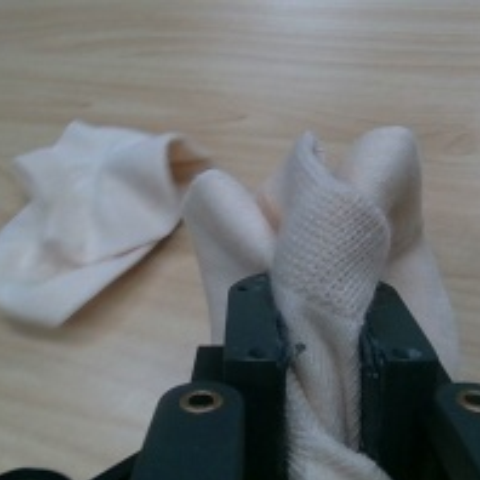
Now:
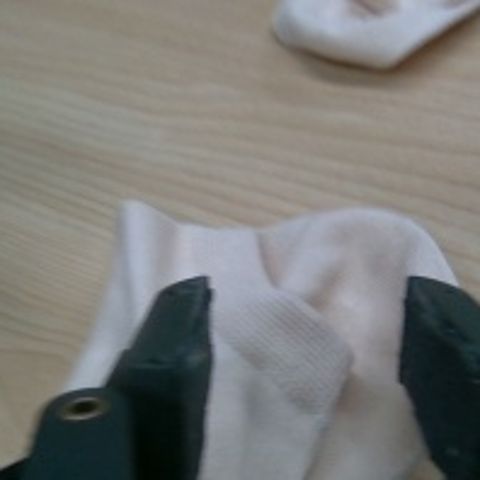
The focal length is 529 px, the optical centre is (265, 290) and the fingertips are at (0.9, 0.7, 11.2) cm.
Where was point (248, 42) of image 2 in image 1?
out of view
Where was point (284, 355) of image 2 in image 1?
out of view
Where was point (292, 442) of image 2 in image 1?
out of view
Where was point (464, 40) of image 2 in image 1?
[135, 285]
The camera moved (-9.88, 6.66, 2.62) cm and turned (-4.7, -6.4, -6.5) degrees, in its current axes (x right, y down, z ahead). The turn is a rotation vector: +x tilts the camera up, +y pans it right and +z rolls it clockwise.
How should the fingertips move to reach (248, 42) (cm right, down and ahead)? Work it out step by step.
In image 1: out of view, so can't triangulate
Depth ≈ 22.1 cm
Right of the camera = (x - centre x) × depth / focal length = (248 - 265) × 22.1 / 529 = -0.7 cm
Down from the camera = (y - centre y) × depth / focal length = (42 - 290) × 22.1 / 529 = -10.4 cm
From the fingertips = (right, down, depth) - fingertips = (-0.7, -10.4, 22.1) - (0.9, 0.7, 11.2) = (-1.6, -11.1, 10.9) cm
Between the fingers? no
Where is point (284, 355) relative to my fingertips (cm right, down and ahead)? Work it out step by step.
In image 1: out of view, so can't triangulate
Depth ≈ 11.0 cm
Right of the camera = (x - centre x) × depth / focal length = (284 - 265) × 11.0 / 529 = 0.4 cm
Down from the camera = (y - centre y) × depth / focal length = (355 - 290) × 11.0 / 529 = 1.4 cm
From the fingertips = (right, down, depth) - fingertips = (0.4, 1.4, 11.0) - (0.9, 0.7, 11.2) = (-0.5, 0.7, -0.2) cm
Between the fingers? yes
